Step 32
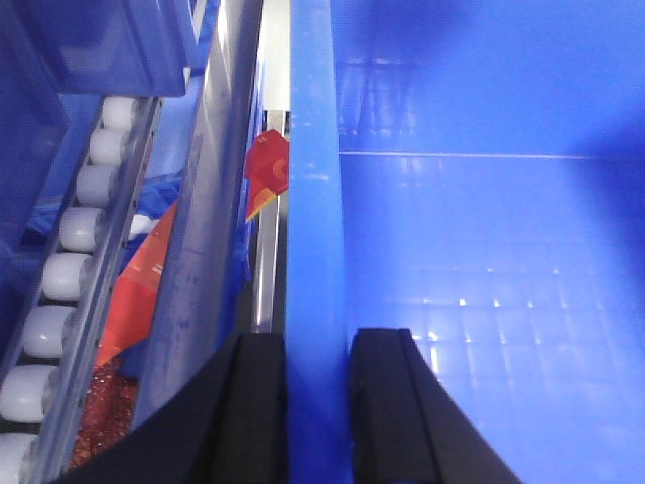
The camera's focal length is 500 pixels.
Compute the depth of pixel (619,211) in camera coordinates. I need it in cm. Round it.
Looks like 33 centimetres.

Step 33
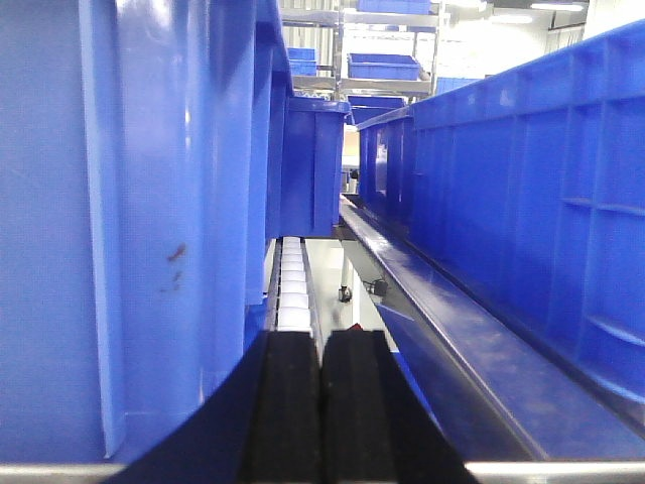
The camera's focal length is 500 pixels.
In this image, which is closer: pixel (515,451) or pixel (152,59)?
Pixel (152,59), by the look of it.

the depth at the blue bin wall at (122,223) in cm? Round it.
That's 17 centimetres.

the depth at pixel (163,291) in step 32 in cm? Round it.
Depth: 29 centimetres.

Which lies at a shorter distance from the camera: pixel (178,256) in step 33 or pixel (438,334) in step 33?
Pixel (178,256) in step 33.

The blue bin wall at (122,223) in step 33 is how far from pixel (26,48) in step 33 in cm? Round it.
Just about 6 centimetres.

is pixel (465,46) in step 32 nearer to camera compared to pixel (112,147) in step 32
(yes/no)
Yes

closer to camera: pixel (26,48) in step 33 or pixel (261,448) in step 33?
Pixel (261,448) in step 33 is closest.

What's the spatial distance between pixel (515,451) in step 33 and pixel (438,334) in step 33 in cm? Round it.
Close to 12 centimetres.

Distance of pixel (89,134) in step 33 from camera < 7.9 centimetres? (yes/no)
No

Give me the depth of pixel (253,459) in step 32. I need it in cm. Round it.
About 7 centimetres.

